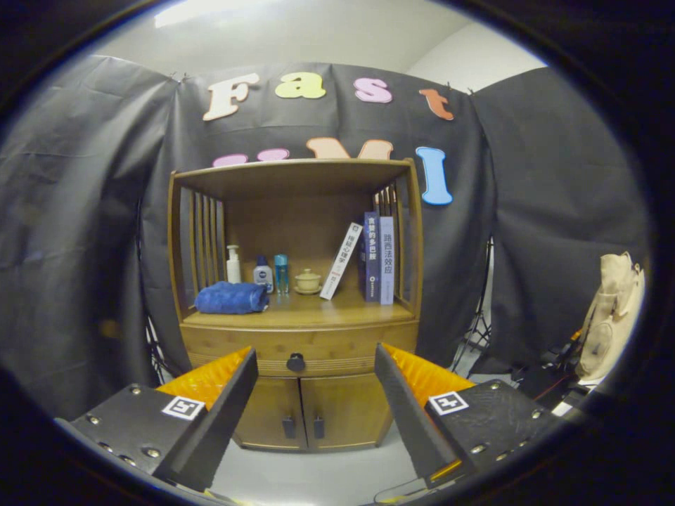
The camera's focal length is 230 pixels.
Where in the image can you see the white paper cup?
not in the image
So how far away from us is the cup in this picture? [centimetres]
69.9
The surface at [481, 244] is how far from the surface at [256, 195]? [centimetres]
104.4
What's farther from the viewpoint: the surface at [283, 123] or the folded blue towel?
surface at [283, 123]
